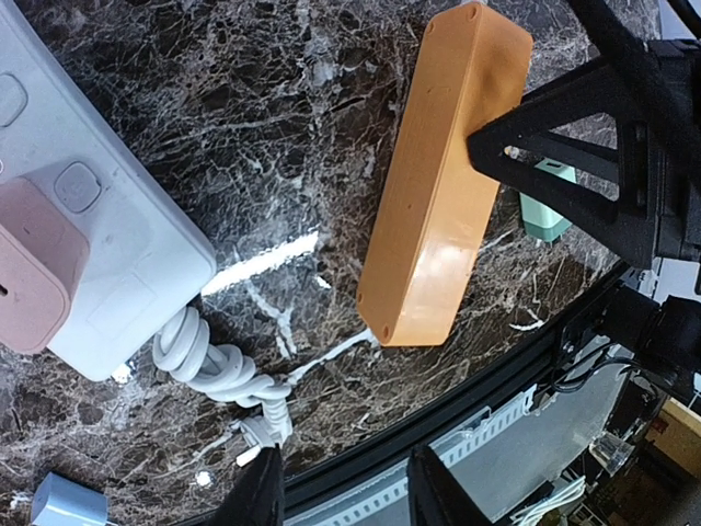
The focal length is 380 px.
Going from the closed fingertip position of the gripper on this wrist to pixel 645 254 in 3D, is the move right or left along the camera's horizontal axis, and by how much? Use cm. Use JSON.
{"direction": "right", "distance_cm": 9.3}

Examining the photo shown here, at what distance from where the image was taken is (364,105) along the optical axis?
167 mm

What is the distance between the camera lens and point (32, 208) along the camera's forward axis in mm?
84

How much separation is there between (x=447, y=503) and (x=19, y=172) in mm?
153

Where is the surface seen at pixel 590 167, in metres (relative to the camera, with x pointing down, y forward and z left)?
(-0.043, 0.138, -0.111)

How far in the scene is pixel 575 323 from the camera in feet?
1.084

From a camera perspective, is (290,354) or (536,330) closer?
(290,354)

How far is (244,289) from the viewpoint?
178 mm

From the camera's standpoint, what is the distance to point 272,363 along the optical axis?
201mm

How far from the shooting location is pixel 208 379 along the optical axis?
6.03 inches

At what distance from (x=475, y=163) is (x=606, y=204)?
54 mm

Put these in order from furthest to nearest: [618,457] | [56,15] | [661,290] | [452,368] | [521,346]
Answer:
1. [618,457]
2. [661,290]
3. [521,346]
4. [452,368]
5. [56,15]

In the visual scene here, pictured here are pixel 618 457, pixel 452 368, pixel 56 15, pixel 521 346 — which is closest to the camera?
pixel 56 15

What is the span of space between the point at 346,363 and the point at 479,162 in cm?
14.2

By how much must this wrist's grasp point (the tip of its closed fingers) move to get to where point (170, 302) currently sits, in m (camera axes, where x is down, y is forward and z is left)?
(-0.039, 0.040, 0.067)

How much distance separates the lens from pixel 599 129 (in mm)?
254

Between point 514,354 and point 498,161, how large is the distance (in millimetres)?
238

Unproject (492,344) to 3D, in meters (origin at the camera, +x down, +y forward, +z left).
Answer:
(0.066, 0.287, -0.124)

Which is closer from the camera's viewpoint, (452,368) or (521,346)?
(452,368)

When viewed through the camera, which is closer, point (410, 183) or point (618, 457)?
point (410, 183)

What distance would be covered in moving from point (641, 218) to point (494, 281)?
17.1 cm

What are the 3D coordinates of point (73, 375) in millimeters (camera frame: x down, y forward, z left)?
(57, 153, 136)

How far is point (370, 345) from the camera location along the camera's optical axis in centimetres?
22.7

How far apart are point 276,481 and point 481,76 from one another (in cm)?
15.2

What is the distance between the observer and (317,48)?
0.147 meters

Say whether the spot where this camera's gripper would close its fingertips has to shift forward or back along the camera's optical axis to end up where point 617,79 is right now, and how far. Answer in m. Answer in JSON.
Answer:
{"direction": "back", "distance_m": 0.019}

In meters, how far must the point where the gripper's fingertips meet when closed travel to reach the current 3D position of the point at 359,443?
0.191
